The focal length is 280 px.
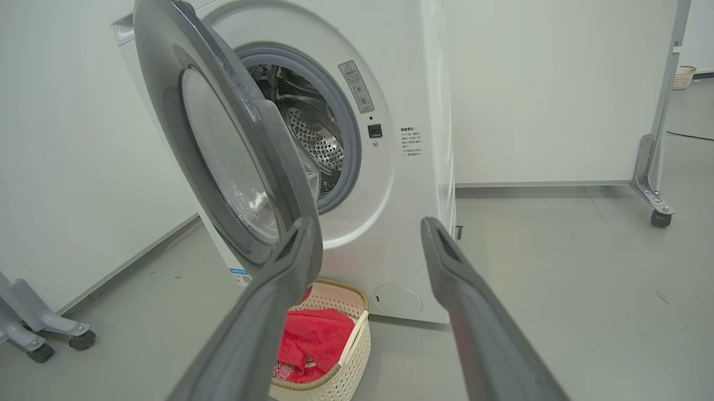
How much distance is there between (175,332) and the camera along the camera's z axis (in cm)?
78.5

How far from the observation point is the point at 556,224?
33.11 inches

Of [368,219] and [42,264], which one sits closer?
[368,219]

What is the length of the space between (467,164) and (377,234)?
2.151ft

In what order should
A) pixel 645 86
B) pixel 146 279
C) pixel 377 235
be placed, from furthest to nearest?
pixel 146 279
pixel 645 86
pixel 377 235

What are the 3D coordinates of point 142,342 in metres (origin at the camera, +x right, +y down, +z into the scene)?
(-0.608, 0.418, 0.774)

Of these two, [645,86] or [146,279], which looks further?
[146,279]

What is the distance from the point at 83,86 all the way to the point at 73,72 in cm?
4.5

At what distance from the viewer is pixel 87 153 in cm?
83.0

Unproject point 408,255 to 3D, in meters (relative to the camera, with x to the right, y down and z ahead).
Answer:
(0.104, 0.110, 0.522)

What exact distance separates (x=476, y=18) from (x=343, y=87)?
63.7cm

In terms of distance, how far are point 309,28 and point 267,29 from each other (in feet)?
0.21

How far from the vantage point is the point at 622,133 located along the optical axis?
810mm

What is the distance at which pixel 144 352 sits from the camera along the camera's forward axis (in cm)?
73.6

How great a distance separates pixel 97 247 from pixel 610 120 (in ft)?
5.38

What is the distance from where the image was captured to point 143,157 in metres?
0.98

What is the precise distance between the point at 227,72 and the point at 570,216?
3.378 ft

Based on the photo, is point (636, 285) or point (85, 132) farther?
point (85, 132)

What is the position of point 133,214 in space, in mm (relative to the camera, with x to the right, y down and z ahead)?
(-763, 58, 944)

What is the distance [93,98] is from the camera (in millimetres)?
845

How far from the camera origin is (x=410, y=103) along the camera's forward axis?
0.39 meters

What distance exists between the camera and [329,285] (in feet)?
2.02

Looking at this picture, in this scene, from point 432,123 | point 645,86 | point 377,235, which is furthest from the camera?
point 645,86
